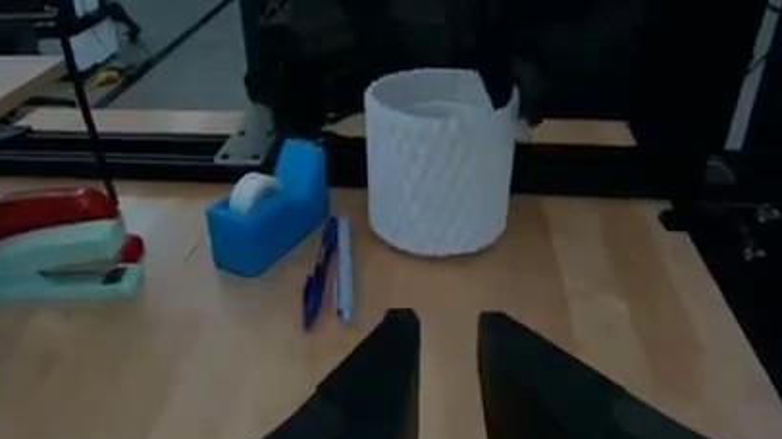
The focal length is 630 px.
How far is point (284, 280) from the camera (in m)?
0.495
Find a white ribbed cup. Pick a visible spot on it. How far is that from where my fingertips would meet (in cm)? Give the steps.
Where the fingertips would meet: pixel (445, 338), depth ≈ 11.0 cm
White ribbed cup: pixel (438, 162), depth ≈ 45.8 cm
Forward = object depth − fingertip depth = 45.8 − 11.0 = 34.8 cm
Right of the fingertips ≈ 2.7 cm
Down from the fingertips ≈ -6.8 cm
Distance = √(forward² + right² + down²) = √(34.8² + 2.7² + (-6.8)²) = 35.6 cm
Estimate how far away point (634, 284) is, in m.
0.484
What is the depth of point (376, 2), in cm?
54.3
